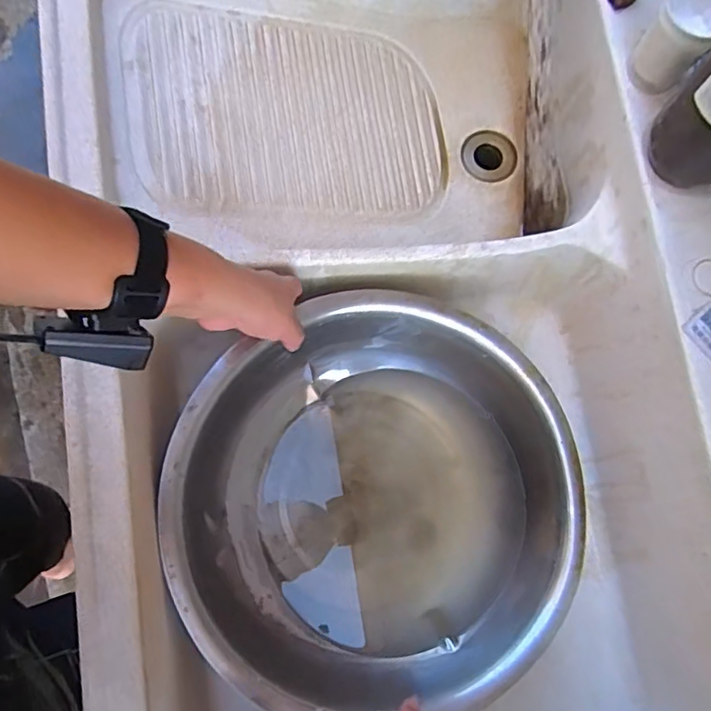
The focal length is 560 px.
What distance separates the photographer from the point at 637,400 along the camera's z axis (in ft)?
1.845

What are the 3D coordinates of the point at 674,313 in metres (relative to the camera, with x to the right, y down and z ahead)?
(0.284, -0.035, 0.506)

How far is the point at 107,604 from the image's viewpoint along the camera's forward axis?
0.398 meters

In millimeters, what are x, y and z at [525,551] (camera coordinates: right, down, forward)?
(188, 219, 602)

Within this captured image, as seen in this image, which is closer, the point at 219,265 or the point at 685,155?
the point at 219,265

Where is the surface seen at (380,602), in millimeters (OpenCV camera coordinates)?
(28, 280, 606)

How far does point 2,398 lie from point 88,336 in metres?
1.136

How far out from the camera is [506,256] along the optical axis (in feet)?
1.933

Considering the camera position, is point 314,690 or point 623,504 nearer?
point 314,690

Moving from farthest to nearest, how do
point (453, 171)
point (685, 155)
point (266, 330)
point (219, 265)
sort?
point (453, 171), point (685, 155), point (266, 330), point (219, 265)

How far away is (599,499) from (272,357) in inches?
16.00

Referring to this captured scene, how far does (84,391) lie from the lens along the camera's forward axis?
43.8 cm

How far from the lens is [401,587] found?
0.614 meters

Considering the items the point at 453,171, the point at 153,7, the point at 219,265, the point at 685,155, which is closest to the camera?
the point at 219,265

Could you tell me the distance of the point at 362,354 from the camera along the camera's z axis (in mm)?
606

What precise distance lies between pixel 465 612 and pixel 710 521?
0.858 ft

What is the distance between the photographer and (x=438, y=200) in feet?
2.097

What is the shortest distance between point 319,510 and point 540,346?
0.331 m

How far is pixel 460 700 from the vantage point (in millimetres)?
498

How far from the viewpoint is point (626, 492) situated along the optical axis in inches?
23.13

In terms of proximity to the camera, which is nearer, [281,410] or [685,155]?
[685,155]

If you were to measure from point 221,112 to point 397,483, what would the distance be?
0.438 m

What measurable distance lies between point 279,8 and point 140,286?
46.8 cm
